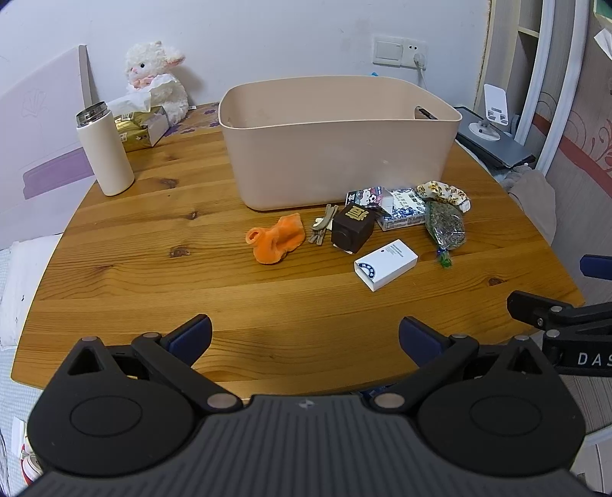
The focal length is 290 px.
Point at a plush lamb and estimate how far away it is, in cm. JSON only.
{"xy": [149, 62], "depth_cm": 47.6}
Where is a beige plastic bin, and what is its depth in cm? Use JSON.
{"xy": [311, 140], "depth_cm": 27.1}
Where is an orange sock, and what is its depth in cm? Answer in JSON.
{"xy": [272, 242], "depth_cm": 28.5}
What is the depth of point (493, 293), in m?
0.262
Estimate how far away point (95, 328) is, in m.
0.238
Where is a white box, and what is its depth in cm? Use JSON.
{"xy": [383, 264], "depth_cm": 27.5}
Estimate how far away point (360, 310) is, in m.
0.257
